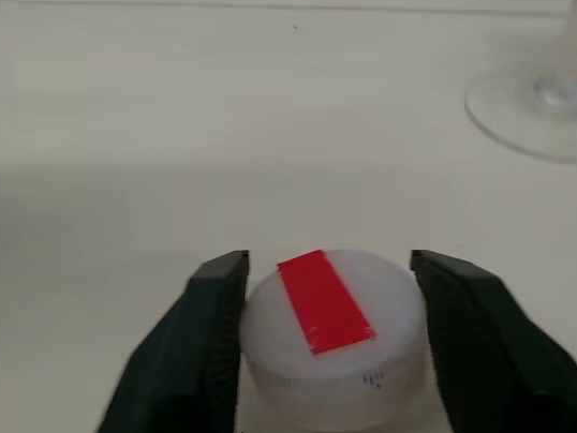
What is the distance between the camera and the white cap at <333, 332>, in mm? roughly 80 millimetres
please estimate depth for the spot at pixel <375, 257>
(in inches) roughly 3.8 inches
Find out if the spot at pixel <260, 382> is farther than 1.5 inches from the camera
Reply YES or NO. YES
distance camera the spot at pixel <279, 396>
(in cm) roughly 8.0 centimetres
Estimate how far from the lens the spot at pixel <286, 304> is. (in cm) roughly 8.9 centimetres
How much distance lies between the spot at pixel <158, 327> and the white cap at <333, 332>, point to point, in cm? roughly 3.2 centimetres
